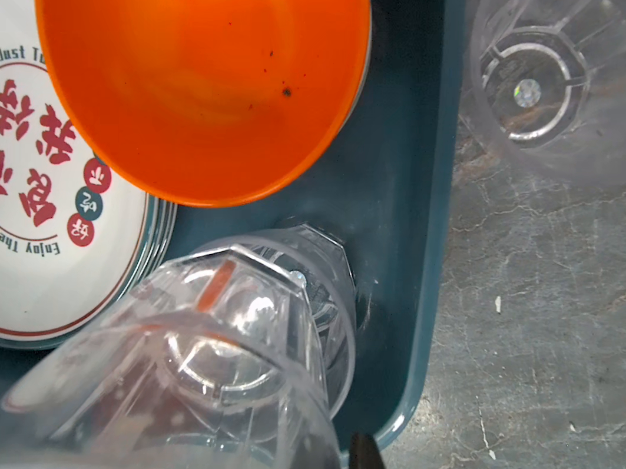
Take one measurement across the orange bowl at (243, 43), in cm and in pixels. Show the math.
Actual span ≈ 11.2 cm
Opposite edges: (42, 43), (368, 43)
Apparent span = 368 - 42 = 326 px
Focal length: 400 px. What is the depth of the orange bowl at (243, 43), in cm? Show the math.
Distance from the camera = focal length * actual span / apparent span = 400 * 11.2 / 326 = 13.7 cm
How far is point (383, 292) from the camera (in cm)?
22.9
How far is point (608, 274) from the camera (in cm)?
21.8
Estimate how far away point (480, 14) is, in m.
0.210
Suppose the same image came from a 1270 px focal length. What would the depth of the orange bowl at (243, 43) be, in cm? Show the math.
Distance from the camera = focal length * actual span / apparent span = 1270 * 11.2 / 326 = 43.6 cm
